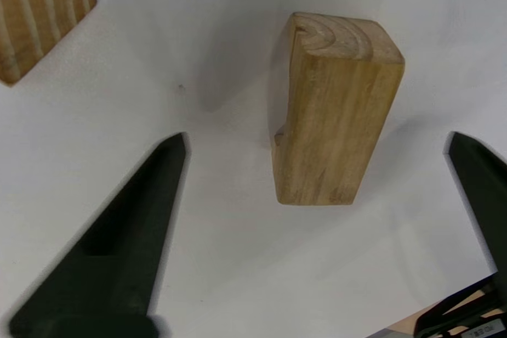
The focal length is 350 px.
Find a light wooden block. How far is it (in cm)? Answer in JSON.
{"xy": [346, 58], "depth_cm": 9.3}
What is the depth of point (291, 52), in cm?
11.4
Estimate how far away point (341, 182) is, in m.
0.126
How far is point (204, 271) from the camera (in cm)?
21.2
